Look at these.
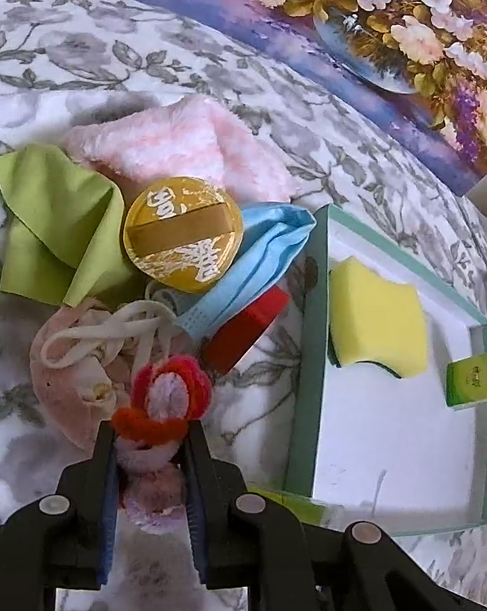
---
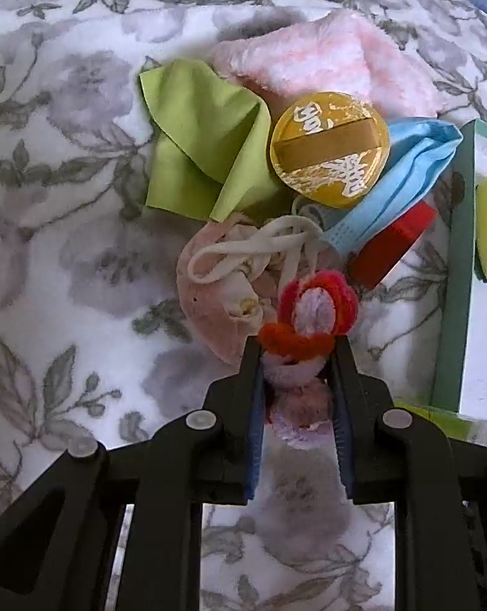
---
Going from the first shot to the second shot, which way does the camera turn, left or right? left
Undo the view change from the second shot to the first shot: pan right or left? left
